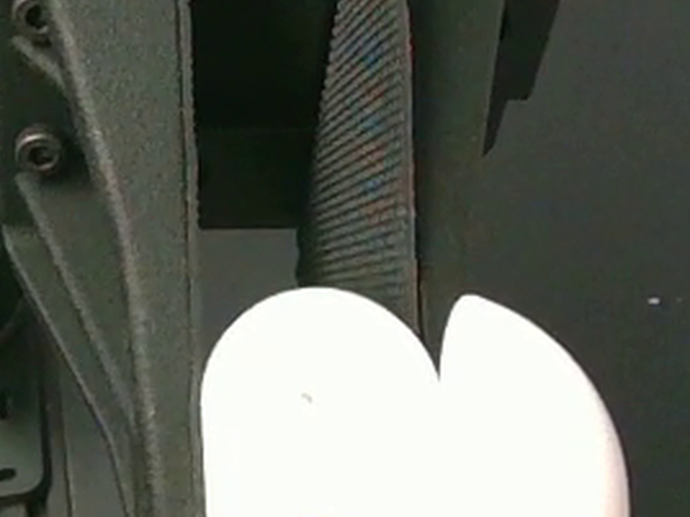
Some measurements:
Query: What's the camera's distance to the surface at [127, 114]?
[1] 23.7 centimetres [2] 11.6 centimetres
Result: [2] 11.6 centimetres
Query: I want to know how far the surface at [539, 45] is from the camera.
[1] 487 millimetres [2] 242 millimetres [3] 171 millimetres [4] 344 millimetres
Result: [3] 171 millimetres
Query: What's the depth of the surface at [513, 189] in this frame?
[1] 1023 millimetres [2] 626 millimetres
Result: [2] 626 millimetres
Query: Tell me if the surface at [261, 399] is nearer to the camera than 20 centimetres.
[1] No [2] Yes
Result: [2] Yes
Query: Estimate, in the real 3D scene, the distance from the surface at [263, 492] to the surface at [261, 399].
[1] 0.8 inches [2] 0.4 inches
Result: [2] 0.4 inches
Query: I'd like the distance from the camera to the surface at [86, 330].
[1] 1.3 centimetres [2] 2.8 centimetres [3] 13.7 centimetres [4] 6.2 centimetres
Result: [3] 13.7 centimetres
